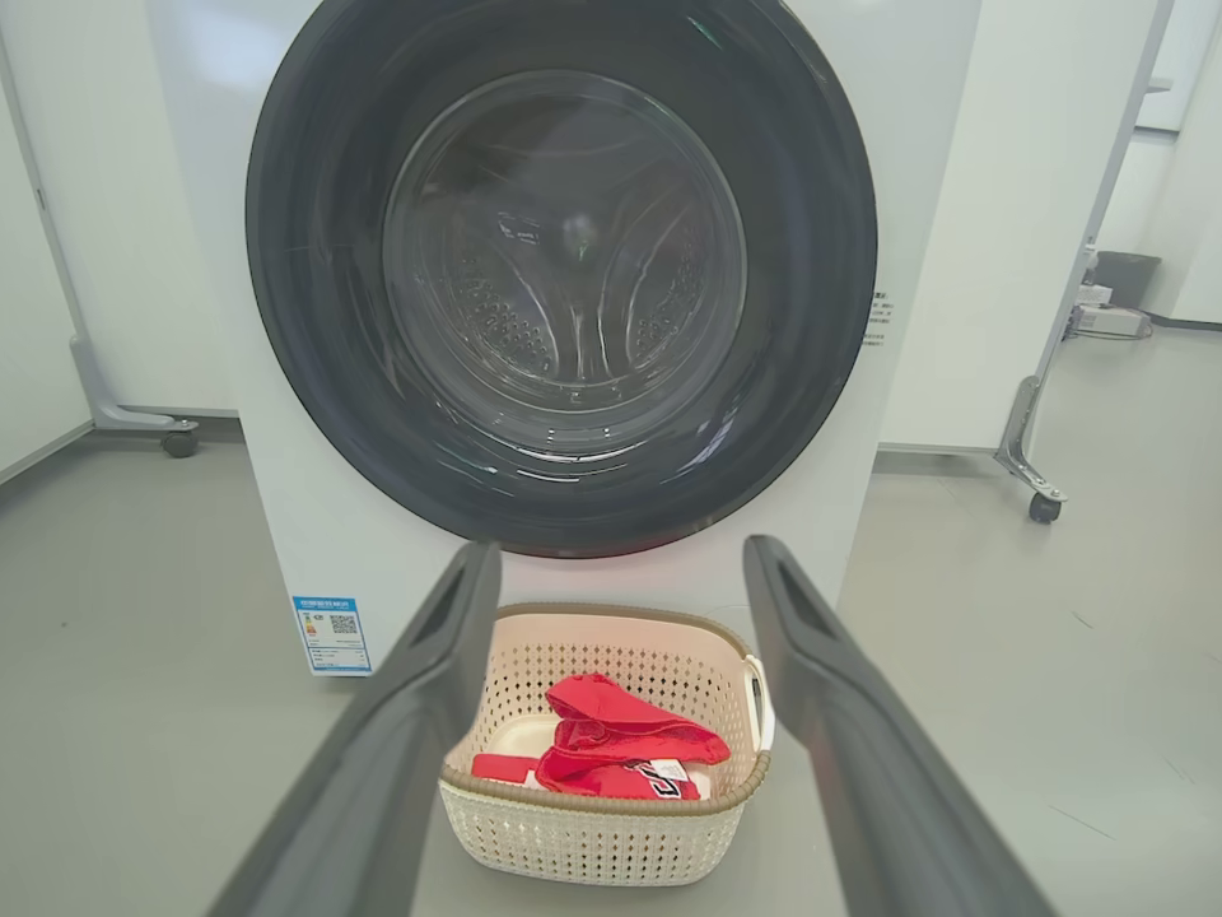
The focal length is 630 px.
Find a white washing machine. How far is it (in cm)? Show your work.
Position in the image: (561, 208)
Edges: (225, 337), (898, 337)
Apparent size = 898 - 225 = 673 px
True size: about 60.5 cm
Depth = focal length * true size / apparent size = 630 * 60.5 / 673 = 56.6 cm
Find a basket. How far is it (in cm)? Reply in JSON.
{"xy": [550, 836], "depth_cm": 46.5}
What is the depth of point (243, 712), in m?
0.627
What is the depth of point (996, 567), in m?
1.117
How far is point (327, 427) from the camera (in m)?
0.563
